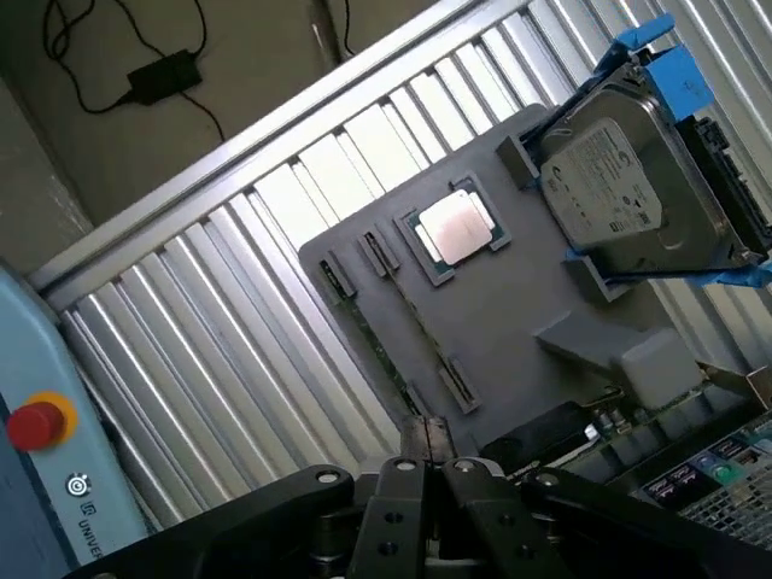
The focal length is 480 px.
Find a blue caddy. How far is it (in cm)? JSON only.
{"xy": [680, 85], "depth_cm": 18.5}
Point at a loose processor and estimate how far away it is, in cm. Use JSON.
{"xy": [455, 228], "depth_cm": 32.6}
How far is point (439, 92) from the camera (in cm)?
34.5
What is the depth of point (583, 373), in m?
0.342
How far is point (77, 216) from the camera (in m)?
1.020
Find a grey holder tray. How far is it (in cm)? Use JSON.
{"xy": [519, 314], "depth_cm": 34.1}
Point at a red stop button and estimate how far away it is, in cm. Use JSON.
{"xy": [37, 423], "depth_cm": 29.6}
